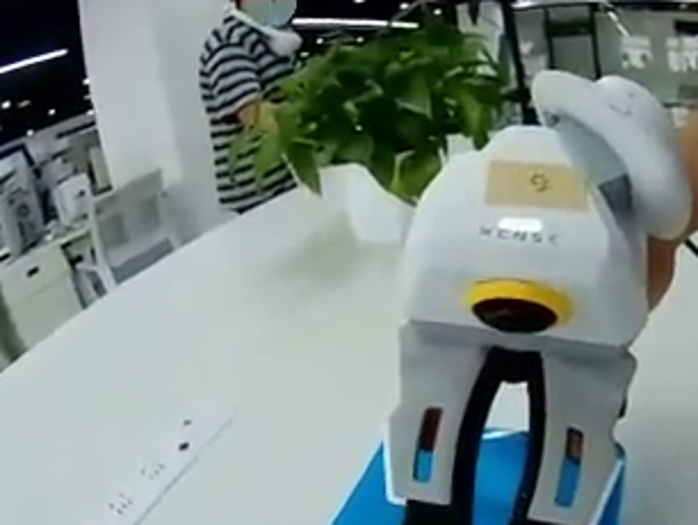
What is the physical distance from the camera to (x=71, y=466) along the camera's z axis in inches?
14.71

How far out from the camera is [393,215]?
0.686 metres

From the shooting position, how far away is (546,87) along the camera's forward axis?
0.126 m

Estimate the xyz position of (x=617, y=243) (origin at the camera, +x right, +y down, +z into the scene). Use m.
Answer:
(0.063, -0.006, 0.103)

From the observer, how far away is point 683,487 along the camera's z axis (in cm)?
19.6

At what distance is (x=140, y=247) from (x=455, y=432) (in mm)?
2448

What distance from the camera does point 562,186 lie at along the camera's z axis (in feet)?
0.359

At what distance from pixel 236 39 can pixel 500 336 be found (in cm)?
141.9

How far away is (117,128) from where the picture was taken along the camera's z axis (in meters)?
3.097

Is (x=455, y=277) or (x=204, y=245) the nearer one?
(x=455, y=277)

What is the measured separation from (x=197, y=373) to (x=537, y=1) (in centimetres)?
620.8

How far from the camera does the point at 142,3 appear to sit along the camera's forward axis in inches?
105.65

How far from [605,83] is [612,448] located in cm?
11.7

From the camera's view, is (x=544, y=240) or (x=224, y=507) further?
(x=224, y=507)

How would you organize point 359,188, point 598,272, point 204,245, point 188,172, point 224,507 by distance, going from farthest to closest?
point 188,172 > point 204,245 > point 359,188 > point 224,507 > point 598,272

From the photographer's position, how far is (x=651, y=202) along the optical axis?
0.359 ft

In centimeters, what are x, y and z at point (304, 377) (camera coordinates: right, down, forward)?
(-4.1, 9.9, 41.6)

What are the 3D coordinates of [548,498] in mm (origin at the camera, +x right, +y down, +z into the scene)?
(63, 77, 133)

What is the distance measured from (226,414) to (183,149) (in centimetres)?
286.0

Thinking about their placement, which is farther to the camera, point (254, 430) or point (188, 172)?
point (188, 172)

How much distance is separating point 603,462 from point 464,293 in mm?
79

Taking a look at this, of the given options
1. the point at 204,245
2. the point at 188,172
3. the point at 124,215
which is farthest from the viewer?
the point at 188,172

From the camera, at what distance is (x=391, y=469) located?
0.518 feet
